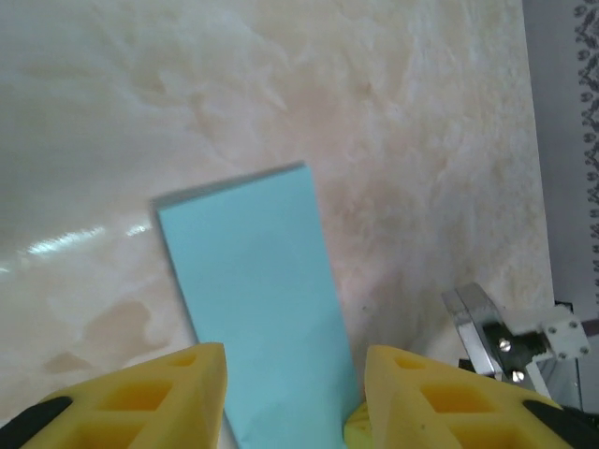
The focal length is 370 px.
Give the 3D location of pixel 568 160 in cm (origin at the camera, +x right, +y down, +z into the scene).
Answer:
(43.2, -10.6, 57.1)

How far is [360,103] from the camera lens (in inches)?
9.87

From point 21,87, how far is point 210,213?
0.275ft

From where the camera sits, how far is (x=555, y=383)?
56.9 cm

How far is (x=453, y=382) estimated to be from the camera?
2.81 inches

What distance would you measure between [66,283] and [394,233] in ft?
0.702

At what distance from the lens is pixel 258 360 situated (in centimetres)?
19.2

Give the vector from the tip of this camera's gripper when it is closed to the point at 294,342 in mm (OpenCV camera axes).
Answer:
(0, 31, 115)

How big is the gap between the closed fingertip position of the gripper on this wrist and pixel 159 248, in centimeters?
9.0

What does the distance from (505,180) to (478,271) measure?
0.132 metres

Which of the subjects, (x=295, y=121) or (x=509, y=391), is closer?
(x=509, y=391)

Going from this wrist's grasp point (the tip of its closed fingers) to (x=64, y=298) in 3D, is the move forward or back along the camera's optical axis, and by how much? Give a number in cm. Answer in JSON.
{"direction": "forward", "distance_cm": 4.0}

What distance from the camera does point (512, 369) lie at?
17.7 centimetres

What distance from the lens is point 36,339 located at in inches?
5.03

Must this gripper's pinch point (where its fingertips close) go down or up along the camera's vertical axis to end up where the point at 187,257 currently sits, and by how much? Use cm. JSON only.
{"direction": "up", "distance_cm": 2.1}

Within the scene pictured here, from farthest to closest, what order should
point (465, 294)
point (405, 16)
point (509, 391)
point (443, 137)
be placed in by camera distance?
point (443, 137)
point (405, 16)
point (465, 294)
point (509, 391)

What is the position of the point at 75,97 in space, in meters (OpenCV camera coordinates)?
(-0.081, -0.049, 0.136)

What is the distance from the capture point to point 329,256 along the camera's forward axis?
0.229m

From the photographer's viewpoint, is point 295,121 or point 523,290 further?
point 523,290

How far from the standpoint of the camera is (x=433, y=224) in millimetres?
317

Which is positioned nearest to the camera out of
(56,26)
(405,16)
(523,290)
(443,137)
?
(56,26)

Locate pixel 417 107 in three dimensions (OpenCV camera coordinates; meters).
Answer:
(0.102, -0.099, 0.301)

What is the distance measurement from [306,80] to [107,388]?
19.3cm

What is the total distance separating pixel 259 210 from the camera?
193 millimetres

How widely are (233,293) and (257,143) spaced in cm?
7.8

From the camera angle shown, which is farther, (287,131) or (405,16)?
(405,16)

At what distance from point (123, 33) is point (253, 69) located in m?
0.065
